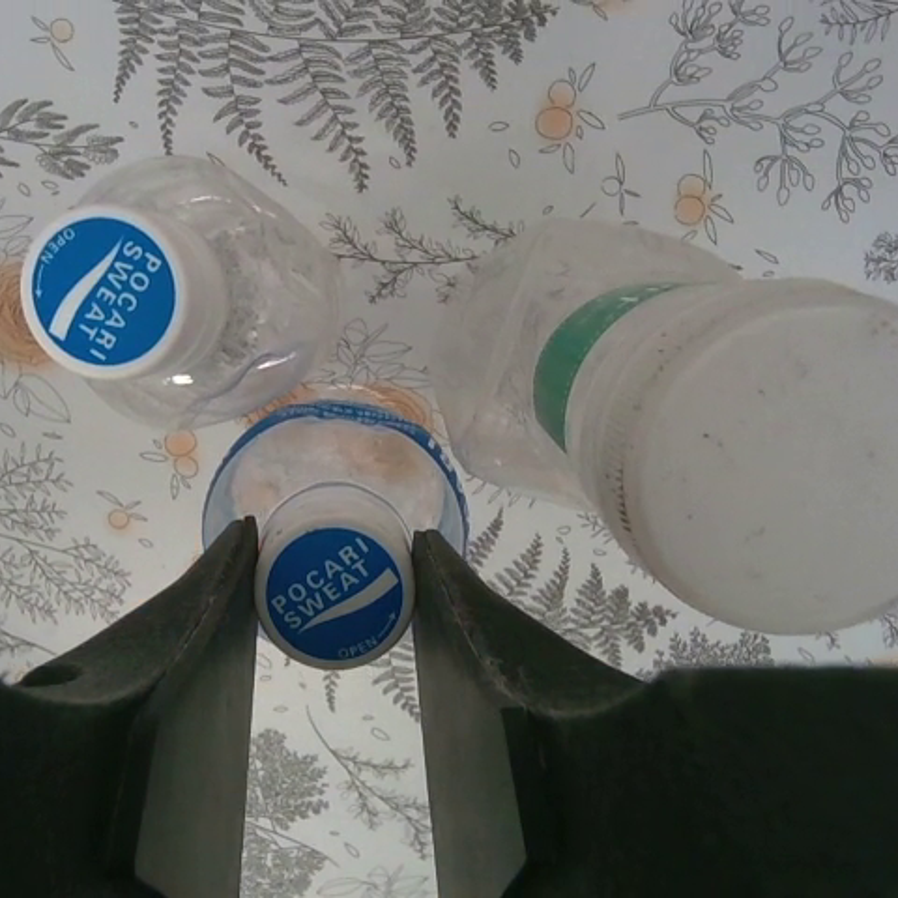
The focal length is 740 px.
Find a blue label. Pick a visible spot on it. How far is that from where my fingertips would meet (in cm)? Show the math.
Where the fingertips would meet: at (339, 541), depth ≈ 14.9 cm
Blue label: at (101, 275), depth ≈ 12.1 cm
Forward = object depth − fingertip depth = 12.1 − 14.9 = -2.8 cm
Right of the fingertips ≈ -3.9 cm
Down from the fingertips ≈ -4.7 cm
Straight-line distance = √(forward² + right² + down²) = √((-2.8)² + (-3.9)² + (-4.7)²) = 6.7 cm
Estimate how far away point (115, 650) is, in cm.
8.3
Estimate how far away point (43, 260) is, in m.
0.121
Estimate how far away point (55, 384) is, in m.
0.291
